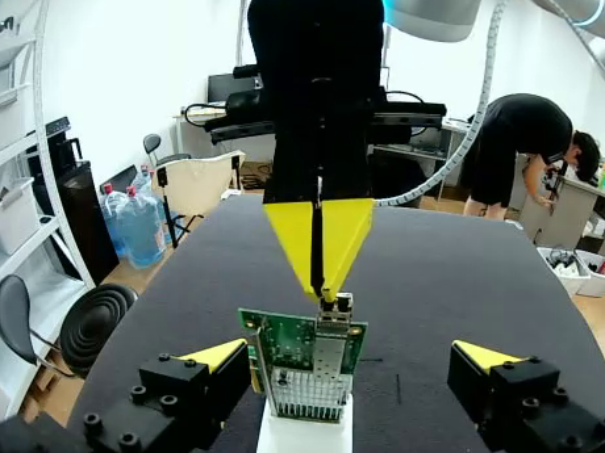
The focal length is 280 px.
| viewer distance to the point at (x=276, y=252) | 43.0 centimeters |
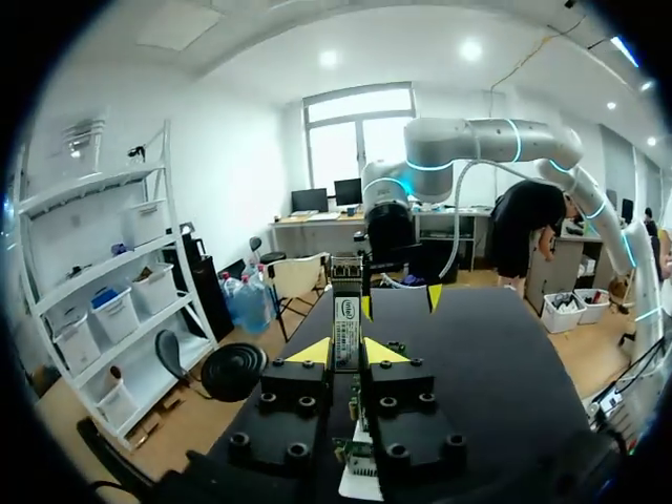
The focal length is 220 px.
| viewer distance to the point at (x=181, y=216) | 160.9 centimeters |
